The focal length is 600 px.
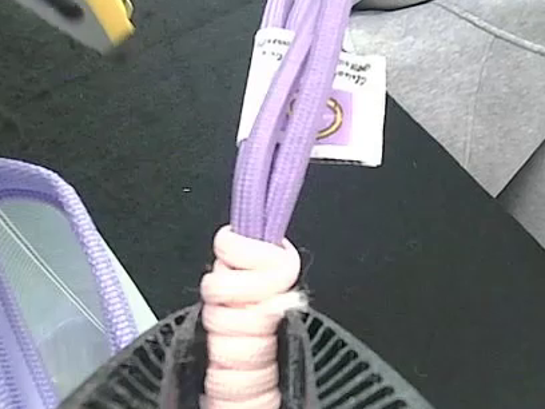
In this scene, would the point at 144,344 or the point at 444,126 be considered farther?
the point at 444,126

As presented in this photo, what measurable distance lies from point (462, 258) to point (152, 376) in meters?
0.388

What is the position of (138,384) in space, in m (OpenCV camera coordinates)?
(-0.023, 0.031, 0.104)

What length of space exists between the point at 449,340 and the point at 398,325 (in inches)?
1.56

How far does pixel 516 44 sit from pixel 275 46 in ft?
1.355

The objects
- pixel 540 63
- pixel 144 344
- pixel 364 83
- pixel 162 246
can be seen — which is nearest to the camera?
pixel 144 344

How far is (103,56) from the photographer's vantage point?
43.5 centimetres

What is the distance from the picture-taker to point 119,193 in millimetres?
389

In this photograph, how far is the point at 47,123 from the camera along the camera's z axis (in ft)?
1.300

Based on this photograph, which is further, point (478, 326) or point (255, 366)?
point (478, 326)

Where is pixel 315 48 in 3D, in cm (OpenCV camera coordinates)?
(0.9, -3.2, 12.7)

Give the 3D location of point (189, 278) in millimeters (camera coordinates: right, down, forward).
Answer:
(-52, 46, 377)

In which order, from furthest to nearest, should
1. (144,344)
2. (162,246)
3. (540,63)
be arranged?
(540,63) > (162,246) > (144,344)

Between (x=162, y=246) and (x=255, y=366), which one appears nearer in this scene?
(x=255, y=366)

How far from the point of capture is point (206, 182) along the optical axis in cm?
41.4

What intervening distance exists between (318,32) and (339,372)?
0.225ft

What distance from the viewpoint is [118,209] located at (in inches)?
15.10

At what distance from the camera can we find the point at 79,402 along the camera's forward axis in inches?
3.81

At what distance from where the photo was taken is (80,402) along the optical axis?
97 mm

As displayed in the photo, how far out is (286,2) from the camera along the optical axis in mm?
140

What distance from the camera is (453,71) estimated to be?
0.512 metres

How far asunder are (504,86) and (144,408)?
1.598ft

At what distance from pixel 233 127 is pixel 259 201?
32.4 centimetres
